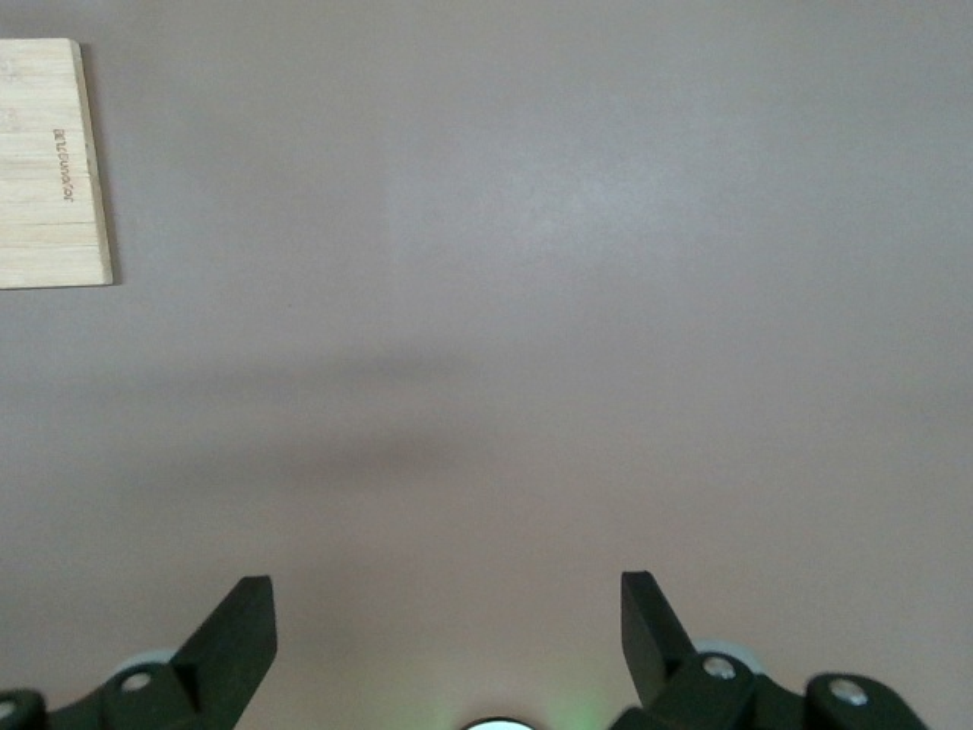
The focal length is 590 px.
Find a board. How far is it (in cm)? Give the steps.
Pixel: (52, 212)
Edge pixels: (49, 40), (56, 286)
Size in the image = √((56 - 49)² + (286 - 40)²) = 246 px
Actual size ≈ 23.9 cm
Distance = focal length × actual size / size in the image = 590 × 23.9 / 246 = 57.3 cm
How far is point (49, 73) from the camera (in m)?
0.57
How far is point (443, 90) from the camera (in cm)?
60.0
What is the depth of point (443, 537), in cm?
68.0
